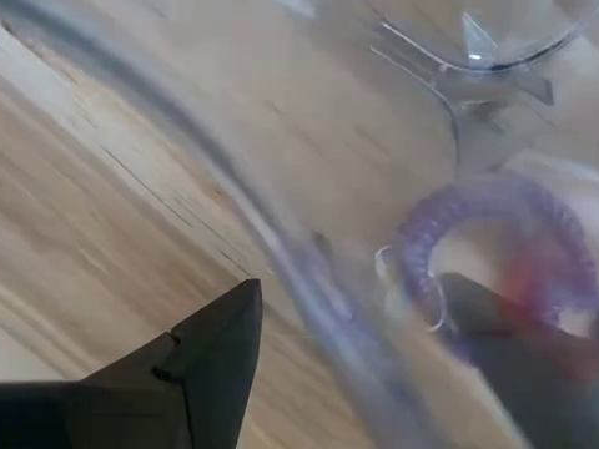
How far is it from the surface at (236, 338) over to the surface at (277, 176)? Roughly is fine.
41 millimetres.

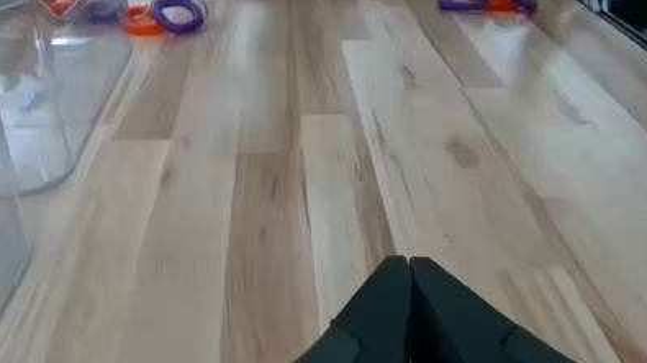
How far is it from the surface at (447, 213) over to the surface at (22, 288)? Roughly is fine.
222 millimetres.

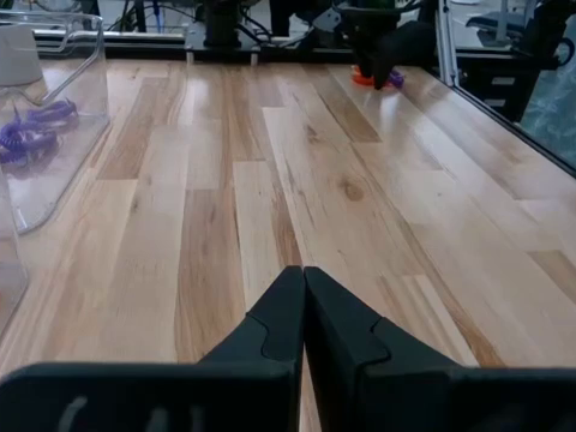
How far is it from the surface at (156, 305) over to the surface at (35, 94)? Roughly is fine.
410 millimetres.

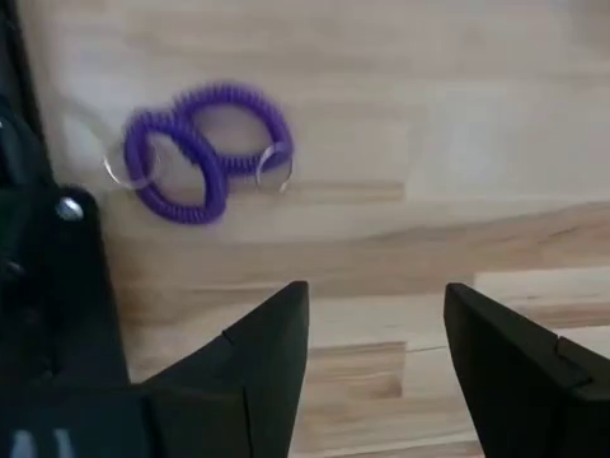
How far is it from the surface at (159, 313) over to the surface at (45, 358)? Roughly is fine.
54 millimetres.

